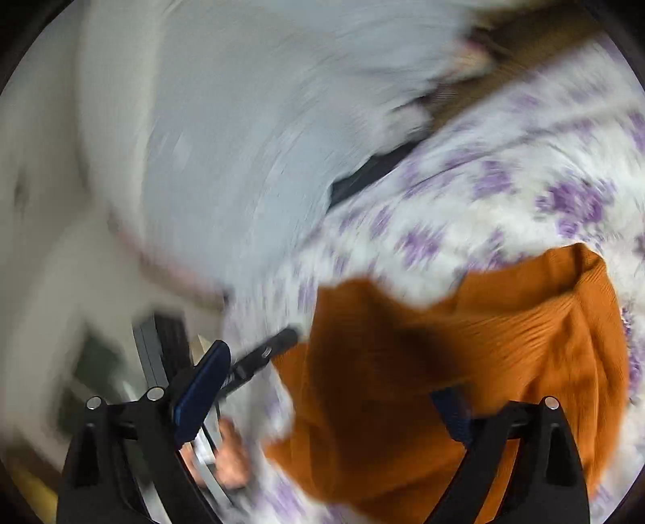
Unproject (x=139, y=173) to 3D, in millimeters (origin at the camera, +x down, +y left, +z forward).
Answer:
(-338, 618, 608)

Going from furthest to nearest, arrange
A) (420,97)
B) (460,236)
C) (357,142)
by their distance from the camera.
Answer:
1. (357,142)
2. (420,97)
3. (460,236)

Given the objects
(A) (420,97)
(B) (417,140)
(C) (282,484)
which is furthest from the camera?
(B) (417,140)

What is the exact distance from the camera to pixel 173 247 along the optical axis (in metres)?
0.907

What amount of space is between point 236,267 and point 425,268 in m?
0.812

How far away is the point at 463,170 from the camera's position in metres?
0.193

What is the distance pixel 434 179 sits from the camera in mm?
230

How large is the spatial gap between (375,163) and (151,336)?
455 mm

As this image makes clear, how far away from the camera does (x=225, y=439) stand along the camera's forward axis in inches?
7.20

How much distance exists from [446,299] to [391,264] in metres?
0.100

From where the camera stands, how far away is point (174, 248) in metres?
0.909

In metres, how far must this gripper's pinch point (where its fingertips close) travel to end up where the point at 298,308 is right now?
0.314

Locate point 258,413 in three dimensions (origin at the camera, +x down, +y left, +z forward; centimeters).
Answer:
(23.8, 11.3, 36.7)

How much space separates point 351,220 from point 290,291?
0.200 metres

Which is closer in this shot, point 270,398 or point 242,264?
point 270,398

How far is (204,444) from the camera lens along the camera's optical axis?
0.175 meters

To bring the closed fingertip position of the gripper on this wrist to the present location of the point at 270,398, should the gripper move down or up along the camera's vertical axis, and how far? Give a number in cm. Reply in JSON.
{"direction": "down", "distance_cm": 16.3}

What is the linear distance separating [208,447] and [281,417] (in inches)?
6.20

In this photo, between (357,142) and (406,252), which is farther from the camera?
(357,142)

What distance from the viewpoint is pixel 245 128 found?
1.476ft

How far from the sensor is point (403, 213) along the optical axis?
266 mm

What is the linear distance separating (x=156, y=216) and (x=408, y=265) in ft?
3.019

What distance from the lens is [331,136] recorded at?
1.386ft

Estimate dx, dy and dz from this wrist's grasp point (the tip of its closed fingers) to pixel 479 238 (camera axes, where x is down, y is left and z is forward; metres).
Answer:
(-0.065, -0.122, 0.040)

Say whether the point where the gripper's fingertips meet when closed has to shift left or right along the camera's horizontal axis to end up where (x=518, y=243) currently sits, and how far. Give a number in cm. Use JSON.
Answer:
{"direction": "right", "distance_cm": 13.5}

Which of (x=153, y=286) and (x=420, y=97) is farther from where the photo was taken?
(x=153, y=286)

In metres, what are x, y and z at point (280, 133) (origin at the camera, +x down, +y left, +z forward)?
(-0.289, 0.091, 0.447)
